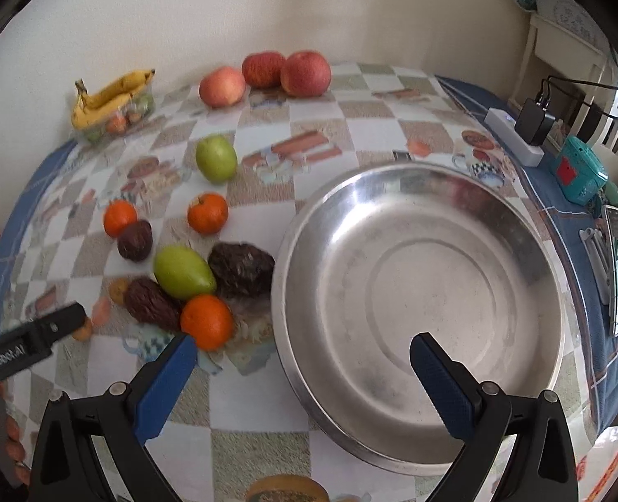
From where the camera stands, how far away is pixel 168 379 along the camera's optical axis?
73 millimetres

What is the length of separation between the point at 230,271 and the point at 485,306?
197mm

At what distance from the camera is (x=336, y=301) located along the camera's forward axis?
17.5 cm

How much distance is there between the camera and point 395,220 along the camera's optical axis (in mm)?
208

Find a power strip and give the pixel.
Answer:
(513, 141)

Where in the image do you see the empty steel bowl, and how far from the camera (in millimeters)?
(422, 284), 180 millimeters

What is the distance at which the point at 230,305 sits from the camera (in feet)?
0.584

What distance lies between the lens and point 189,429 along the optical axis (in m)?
0.128

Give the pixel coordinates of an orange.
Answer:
(206,321)

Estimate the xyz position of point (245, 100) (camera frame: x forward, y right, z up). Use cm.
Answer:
(34.1, -9.8, 23.9)

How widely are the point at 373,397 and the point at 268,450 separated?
7.7 cm

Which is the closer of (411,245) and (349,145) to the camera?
(411,245)

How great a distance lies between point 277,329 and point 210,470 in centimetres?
11.6

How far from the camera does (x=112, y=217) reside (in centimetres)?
19.4

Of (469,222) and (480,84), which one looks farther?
(480,84)

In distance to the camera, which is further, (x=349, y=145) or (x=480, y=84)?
(x=480, y=84)

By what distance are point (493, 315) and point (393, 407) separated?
111 millimetres

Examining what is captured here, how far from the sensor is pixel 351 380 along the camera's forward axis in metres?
0.145

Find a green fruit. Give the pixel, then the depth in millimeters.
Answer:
(183, 272), 159 millimeters

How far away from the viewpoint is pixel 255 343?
163mm

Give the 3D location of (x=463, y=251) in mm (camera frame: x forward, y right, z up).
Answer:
(192, 135, 1)
